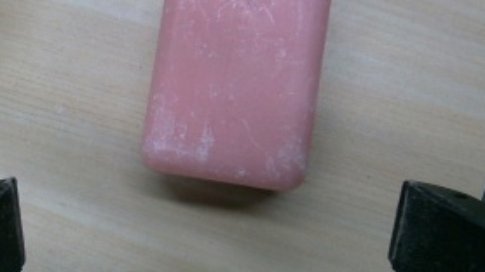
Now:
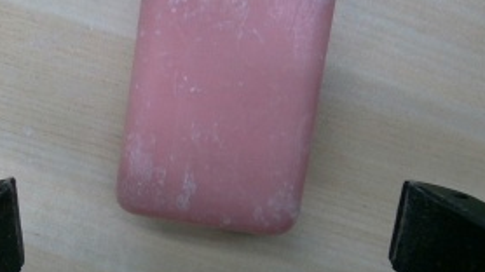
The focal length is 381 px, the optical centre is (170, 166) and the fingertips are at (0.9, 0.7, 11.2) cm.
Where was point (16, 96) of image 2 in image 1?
[50, 78]
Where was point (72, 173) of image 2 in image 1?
[97, 146]
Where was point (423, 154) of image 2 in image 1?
[420, 128]
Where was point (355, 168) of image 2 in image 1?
[357, 141]
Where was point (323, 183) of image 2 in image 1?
[329, 155]
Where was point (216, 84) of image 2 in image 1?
[231, 51]
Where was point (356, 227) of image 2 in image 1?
[361, 196]
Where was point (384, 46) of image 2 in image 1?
[380, 33]
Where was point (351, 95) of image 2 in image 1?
[352, 74]
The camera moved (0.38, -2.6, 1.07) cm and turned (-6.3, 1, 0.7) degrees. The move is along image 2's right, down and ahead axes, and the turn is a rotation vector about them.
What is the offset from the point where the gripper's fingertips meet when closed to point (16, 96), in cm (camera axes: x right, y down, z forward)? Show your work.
Same point in image 1: (50, 78)
Lens distortion: small
Corrected for the turn = (50, 78) rotated by (6.3, -1, -0.7) degrees = (37, 33)
Shift in y = 33 - 96 = -63 px
Pixels from centre = 33 - 166 = -133 px
Depth = (focal length * move down - pixels from centre * move ahead) / shift = (381 * (-2.6) - (-133) * 1.07) / (-63) = (-990.6 - (-142.31)) / (-63) = -848.29 / (-63) = 13.5 cm
Right of the camera = (x - centre x) * depth / focal length = (16 - 170) * 13.5 / 381 = -5.5 cm
Down from the camera = (y - centre y) * depth / focal length = (96 - 166) * 13.5 / 381 = -2.5 cm
From the fingertips = (right, down, depth) - fingertips = (-5.5, -2.5, 13.5) - (0.9, 0.7, 11.2) = (-6.4, -3.2, 2.3) cm
Would the fingertips close on that exact spot? no
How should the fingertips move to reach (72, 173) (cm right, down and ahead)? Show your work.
Same point in image 1: (97, 146)
Lens distortion: small
Corrected for the turn = (97, 146) rotated by (6.3, -1, -0.7) degrees = (89, 104)
Shift in y = 104 - 173 = -69 px
Pixels from centre = 104 - 166 = -62 px
Depth = (focal length * move down - pixels from centre * move ahead) / shift = (381 * (-2.6) - (-62) * 1.07) / (-69) = (-990.6 - (-66.34)) / (-69) = -924.26 / (-69) = 13.4 cm
Right of the camera = (x - centre x) * depth / focal length = (72 - 170) * 13.4 / 381 = -3.4 cm
Down from the camera = (y - centre y) * depth / focal length = (173 - 166) * 13.4 / 381 = 0.2 cm
From the fingertips = (right, down, depth) - fingertips = (-3.4, 0.2, 13.4) - (0.9, 0.7, 11.2) = (-4.3, -0.5, 2.2) cm
Would the fingertips close on that exact spot? no
